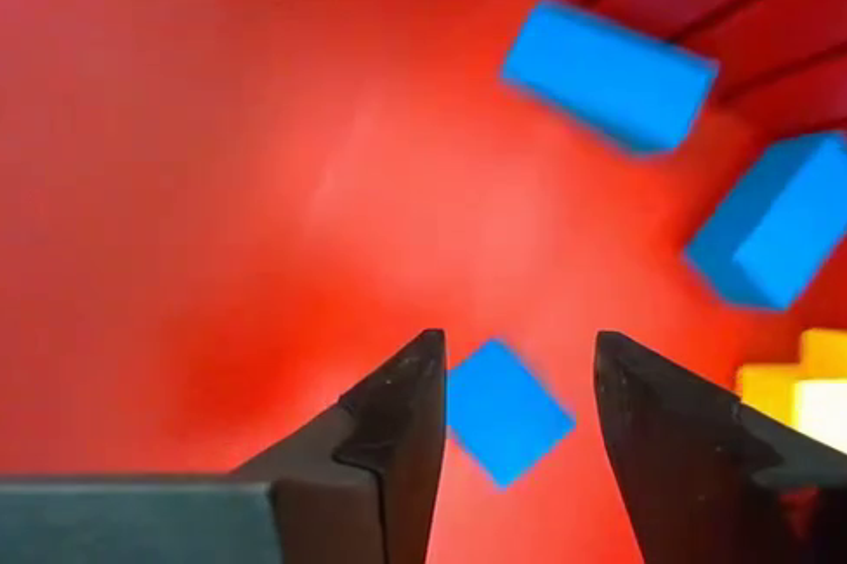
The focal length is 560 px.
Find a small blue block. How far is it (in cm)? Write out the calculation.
Location: (502, 412)
Endpoints: (457, 365), (542, 458)
Apparent size = sqrt((542 - 457)^2 + (458 - 365)^2) = 126 px
Real size ≈ 3.9 cm
Distance from the camera = focal length * real size / apparent size = 560 * 3.9 / 126 = 17.3 cm
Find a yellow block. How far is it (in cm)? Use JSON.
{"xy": [827, 394], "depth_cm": 19.8}
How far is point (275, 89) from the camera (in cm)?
17.7
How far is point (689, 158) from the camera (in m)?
0.220
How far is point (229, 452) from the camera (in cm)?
17.2
